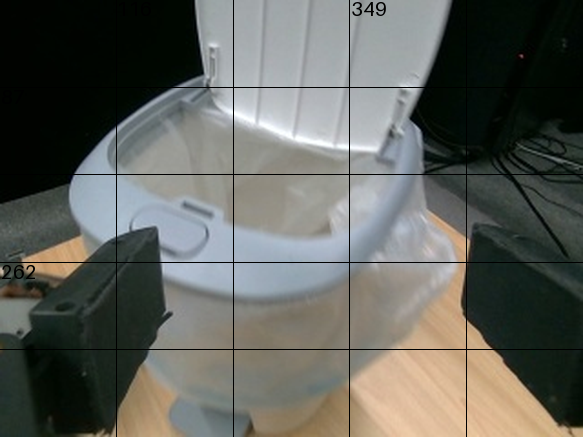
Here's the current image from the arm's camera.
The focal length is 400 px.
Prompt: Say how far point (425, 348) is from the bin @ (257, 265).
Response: about 309 mm

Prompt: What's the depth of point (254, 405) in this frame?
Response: about 251 mm

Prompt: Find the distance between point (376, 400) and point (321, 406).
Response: about 53 mm

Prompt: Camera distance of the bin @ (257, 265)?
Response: about 176 mm

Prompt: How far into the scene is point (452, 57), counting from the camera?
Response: about 1535 mm

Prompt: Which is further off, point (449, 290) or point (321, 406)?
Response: point (449, 290)

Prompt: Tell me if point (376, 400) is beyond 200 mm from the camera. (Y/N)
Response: Y

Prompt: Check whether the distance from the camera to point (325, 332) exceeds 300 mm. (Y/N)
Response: N

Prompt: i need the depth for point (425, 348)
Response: about 418 mm

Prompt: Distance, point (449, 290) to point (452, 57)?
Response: about 1348 mm

